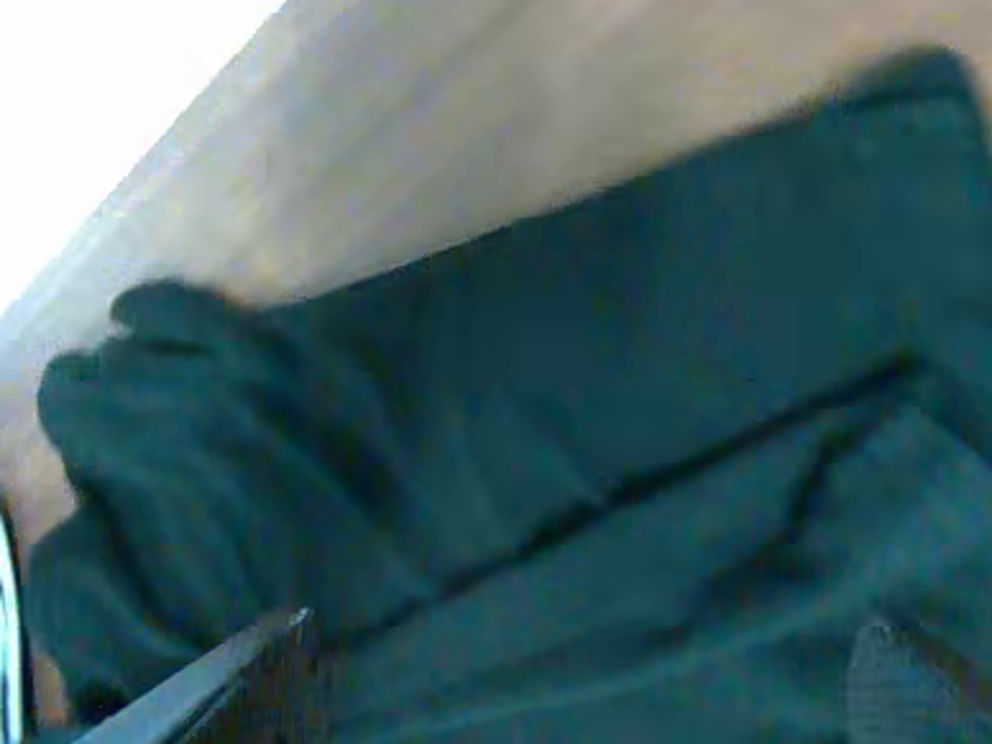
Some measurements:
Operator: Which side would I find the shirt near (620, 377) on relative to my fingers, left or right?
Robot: Right
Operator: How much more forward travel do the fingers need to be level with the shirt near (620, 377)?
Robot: 8.9 inches
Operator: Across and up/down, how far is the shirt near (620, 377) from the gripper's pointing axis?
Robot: Right 0.5 inches, down 3.1 inches
